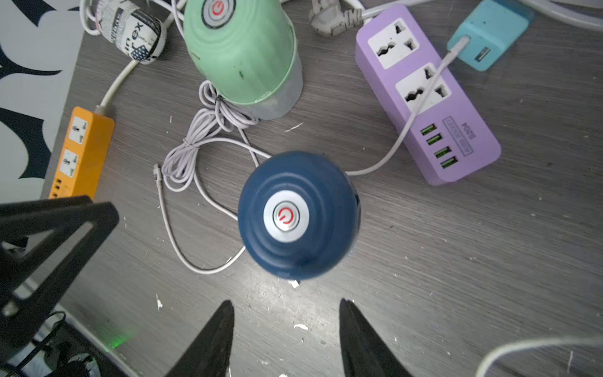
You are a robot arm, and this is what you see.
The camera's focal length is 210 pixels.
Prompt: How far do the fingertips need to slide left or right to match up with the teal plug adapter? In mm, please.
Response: right: 167

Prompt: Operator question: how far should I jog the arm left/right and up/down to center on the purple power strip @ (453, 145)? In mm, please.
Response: right: 135, up: 40

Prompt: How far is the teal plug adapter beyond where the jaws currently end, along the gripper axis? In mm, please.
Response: 148

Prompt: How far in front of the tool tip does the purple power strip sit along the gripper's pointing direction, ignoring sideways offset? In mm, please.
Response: 111

